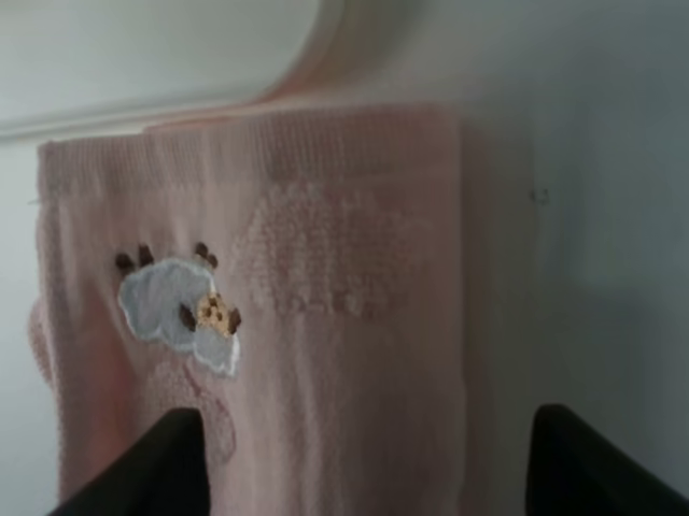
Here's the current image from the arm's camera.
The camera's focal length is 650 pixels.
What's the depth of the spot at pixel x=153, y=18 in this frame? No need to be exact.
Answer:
Approximately 21 centimetres.
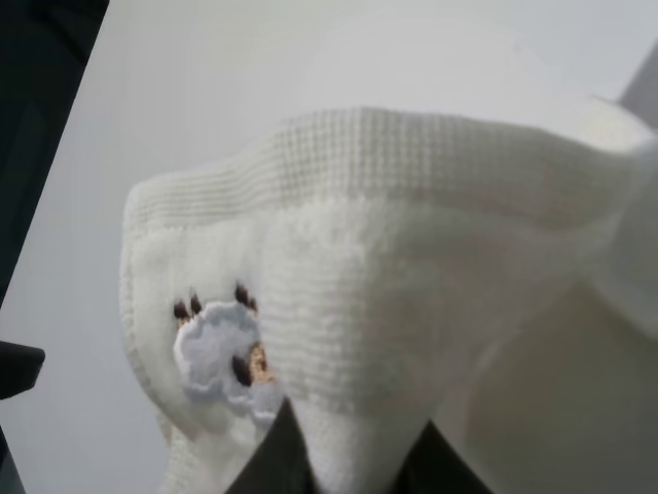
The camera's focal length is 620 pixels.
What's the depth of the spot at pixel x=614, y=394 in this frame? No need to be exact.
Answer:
Approximately 20 centimetres.
